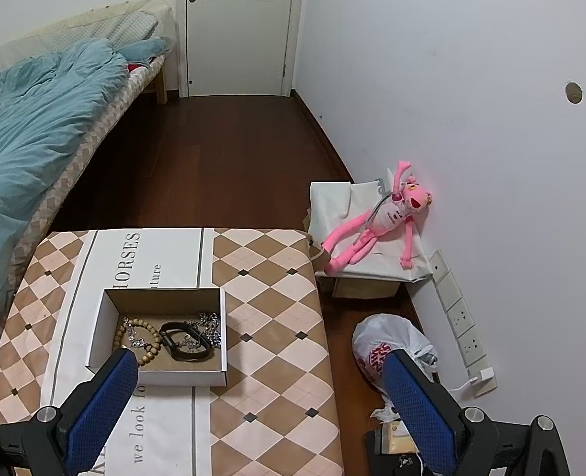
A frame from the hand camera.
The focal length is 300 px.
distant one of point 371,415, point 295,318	Point 371,415.
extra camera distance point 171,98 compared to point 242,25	1 foot.
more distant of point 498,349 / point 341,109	Point 341,109.
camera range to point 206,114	6 feet.
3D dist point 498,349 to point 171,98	9 feet.
